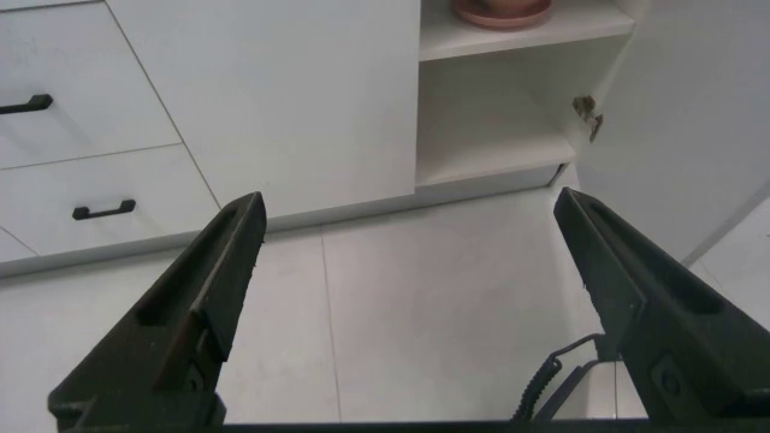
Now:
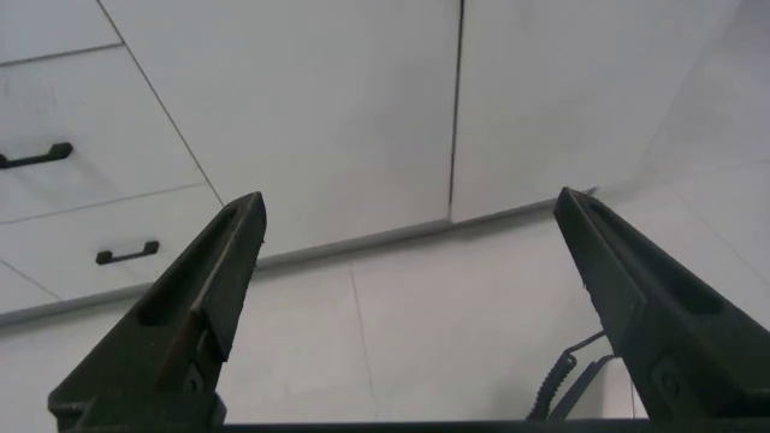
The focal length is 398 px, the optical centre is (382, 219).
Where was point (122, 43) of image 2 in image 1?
[102, 1]
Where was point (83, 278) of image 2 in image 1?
[59, 233]
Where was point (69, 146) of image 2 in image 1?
[49, 98]
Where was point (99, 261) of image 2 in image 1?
[75, 216]
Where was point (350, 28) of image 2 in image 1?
[317, 0]
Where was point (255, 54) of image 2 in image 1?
[228, 20]
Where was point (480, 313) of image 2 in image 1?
[440, 286]
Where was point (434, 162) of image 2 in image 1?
[400, 138]
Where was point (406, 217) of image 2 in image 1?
[373, 191]
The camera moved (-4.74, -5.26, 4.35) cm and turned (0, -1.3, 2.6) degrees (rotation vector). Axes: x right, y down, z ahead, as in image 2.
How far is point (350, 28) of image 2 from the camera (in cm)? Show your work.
Match in image 1: (317, 0)
Lens distortion: small
Corrected for the turn = (317, 0) rotated by (0, 1.3, -2.6) degrees = (316, 4)
Shift in x = 316 − 350 = -34 px
Pixels from centre = 316 − 382 = -66 px
Depth = (focal length × move right − pixels from centre × move ahead) ÷ shift = (398 × (-4.74) − (-66) × 4.35) ÷ (-34) = (-1886.52 − (-287.1)) ÷ (-34) = -1599.42 ÷ (-34) = 47.0 cm
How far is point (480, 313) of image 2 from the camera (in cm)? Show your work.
Match in image 1: (440, 286)
Lens distortion: small
Corrected for the turn = (440, 286) rotated by (0, 1.3, -2.6) degrees = (452, 283)
Shift in y = 283 − 313 = -30 px
Pixels from centre = 283 − 219 = 64 px
Depth = (focal length × move down − pixels from centre × move ahead) ÷ shift = (398 × (-5.26) − 64 × 4.35) ÷ (-30) = (-2093.48 − 278.4) ÷ (-30) = -2371.88 ÷ (-30) = 79.1 cm
